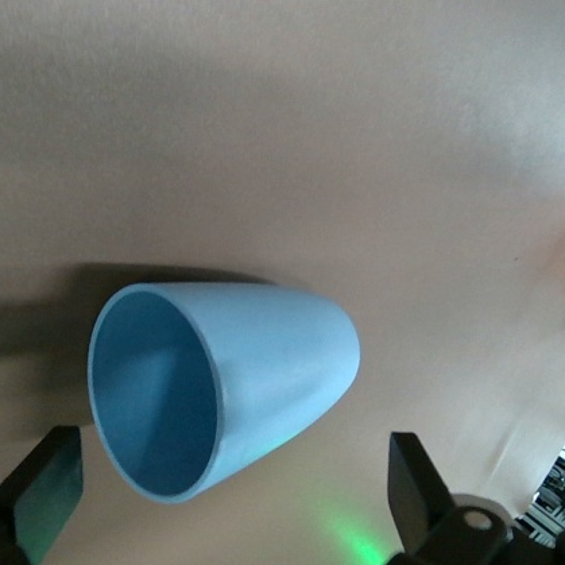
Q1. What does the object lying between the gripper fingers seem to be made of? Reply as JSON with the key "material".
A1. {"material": "plastic"}

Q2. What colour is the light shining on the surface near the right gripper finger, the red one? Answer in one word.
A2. Green

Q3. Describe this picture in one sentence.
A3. A light blue cup lies on its side on a plain, pale surface, with two dark gripper fingers at the bottom of the view and a green glow near one of them.

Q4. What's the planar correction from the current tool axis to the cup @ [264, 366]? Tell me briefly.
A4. 0.4 inches right and 0.9 inches up to line up with the cup @ [264, 366].

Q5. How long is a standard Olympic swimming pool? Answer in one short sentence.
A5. A standard Olympic swimming pool is 50 metres long.

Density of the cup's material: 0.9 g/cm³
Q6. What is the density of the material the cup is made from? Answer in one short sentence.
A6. The cup's material has a density of 0.9 g/cm³.

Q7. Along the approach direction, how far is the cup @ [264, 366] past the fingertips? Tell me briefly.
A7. 1.0 inches from the fingertips.

